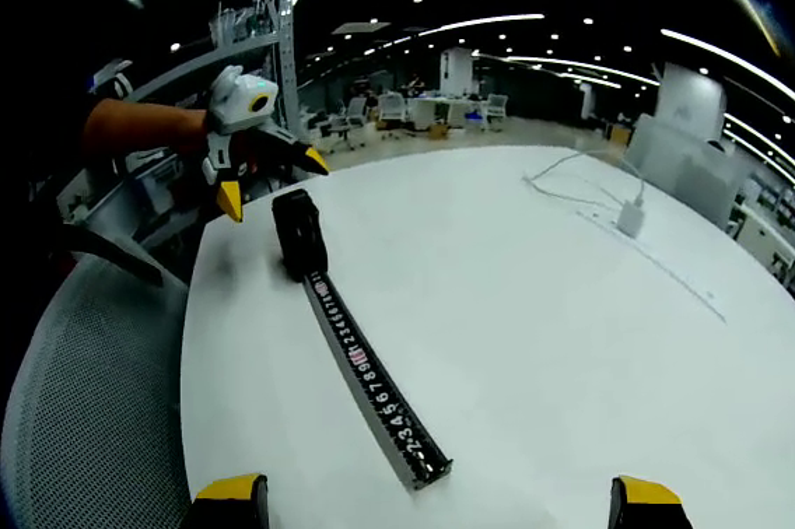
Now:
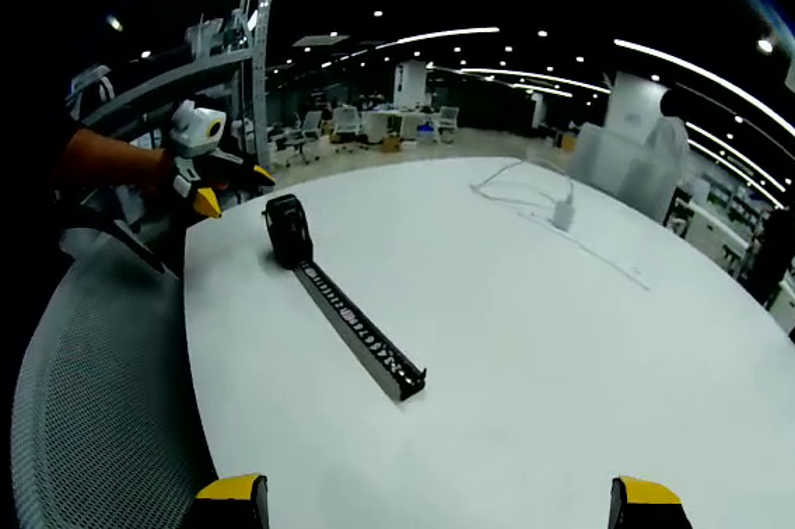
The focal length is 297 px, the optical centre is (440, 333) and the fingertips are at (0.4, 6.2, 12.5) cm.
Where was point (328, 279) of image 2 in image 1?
[340, 297]
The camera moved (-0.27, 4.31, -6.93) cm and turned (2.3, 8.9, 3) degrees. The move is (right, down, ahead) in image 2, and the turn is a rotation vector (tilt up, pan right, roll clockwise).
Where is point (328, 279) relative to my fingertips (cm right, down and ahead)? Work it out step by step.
Match in image 1: (340, 297)
Lens distortion: too large to triangulate
Depth by eye ≈ 30.4 cm
Right of the camera ≈ -12.2 cm
Down from the camera ≈ -5.9 cm
Offset = (right, down, depth) - fingertips = (-12.2, -5.9, 30.4) - (0.4, 6.2, 12.5) = (-12.6, -12.1, 17.9) cm
Between the fingers? no
